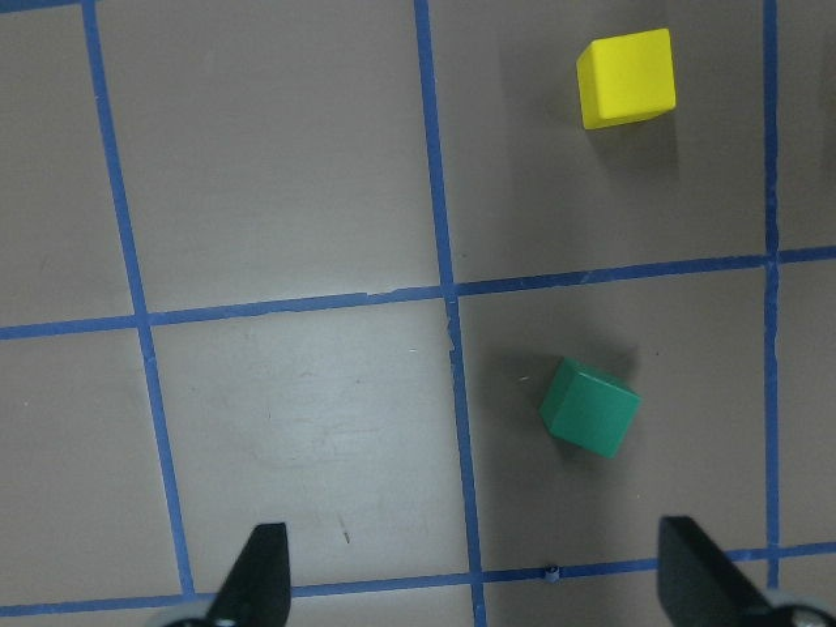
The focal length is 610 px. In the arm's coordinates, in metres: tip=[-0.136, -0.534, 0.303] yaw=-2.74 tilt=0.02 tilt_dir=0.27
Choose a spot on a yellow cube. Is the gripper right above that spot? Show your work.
Yellow cube: at (625, 71)
Going straight down, the gripper lands at: (448, 346)
Offset right in the image: about 0.114 m
Offset up in the image: about 0.185 m
Image right, in the arm's axes = (cos(yaw), sin(yaw)) = (cos(-2.74), sin(-2.74)) = (-0.920, -0.391)
Image up, in the arm's axes = (-sin(yaw), cos(yaw)) = (0.391, -0.920)
Move = offset right * image right + offset up * image up = 0.114 * (-0.920, -0.391) + 0.185 * (0.391, -0.920) = (-0.033, -0.215) m
New position = tip + move = (-0.136, -0.534) + (-0.033, -0.215) = (-0.169, -0.749) m
Distance to move = sqrt((-0.033)^2 + (-0.215)^2) = 0.218 m
Lined up (within 0.02 m)? 0.218 >= 0.02, so no
